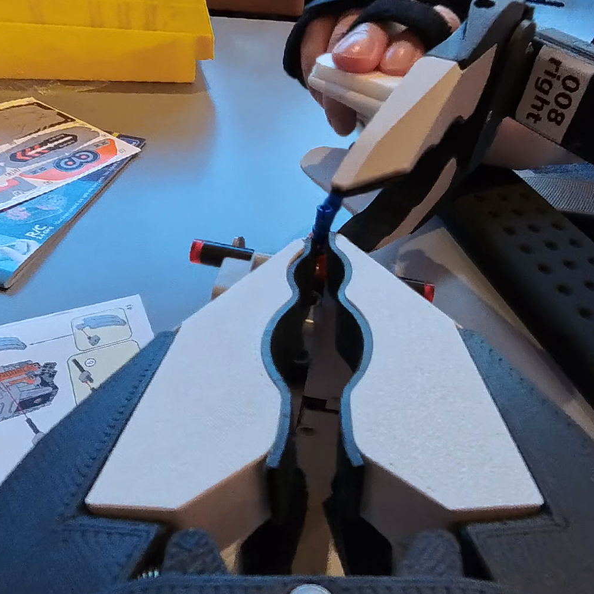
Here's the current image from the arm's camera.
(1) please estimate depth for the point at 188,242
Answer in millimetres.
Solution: 324 mm
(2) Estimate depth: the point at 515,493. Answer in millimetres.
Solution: 65 mm
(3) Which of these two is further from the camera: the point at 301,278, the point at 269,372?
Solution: the point at 301,278
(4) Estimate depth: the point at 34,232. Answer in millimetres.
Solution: 306 mm
